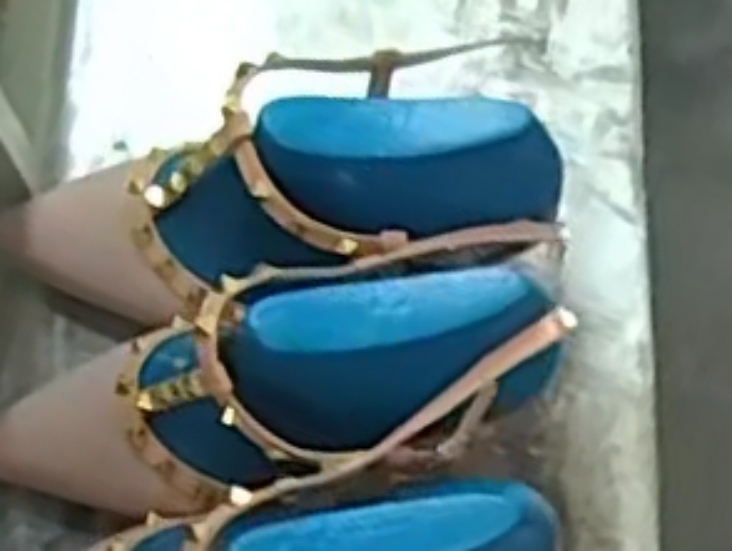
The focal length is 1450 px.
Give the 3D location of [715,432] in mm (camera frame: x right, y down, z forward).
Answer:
(315, 142, 1307)

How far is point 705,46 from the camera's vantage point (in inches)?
56.57

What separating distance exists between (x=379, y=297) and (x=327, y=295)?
0.02 m

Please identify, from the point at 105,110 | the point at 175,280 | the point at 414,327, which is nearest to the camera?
the point at 414,327

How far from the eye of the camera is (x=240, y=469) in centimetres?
59.6

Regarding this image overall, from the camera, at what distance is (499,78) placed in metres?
0.70

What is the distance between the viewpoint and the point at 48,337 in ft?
2.20

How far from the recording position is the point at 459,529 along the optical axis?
1.664 ft

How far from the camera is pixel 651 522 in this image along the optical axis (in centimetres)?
64.0

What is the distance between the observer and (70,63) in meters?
0.72

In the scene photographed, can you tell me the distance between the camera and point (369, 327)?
20.77 inches

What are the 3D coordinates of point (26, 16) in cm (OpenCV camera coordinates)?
(-16.5, -12.5, 71.0)

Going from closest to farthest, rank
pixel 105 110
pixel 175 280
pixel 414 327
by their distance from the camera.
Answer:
pixel 414 327, pixel 175 280, pixel 105 110

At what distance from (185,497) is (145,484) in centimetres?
2.0

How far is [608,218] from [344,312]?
203mm

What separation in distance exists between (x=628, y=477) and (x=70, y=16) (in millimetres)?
349

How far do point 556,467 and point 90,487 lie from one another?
0.20 m

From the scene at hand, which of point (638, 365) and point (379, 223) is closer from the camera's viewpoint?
point (379, 223)

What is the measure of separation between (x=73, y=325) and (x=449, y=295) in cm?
21.0

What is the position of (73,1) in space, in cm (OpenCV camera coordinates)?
(-14.5, -13.5, 72.6)

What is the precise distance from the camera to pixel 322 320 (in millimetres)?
529

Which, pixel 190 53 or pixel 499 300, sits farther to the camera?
pixel 190 53

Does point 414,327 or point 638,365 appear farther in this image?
point 638,365
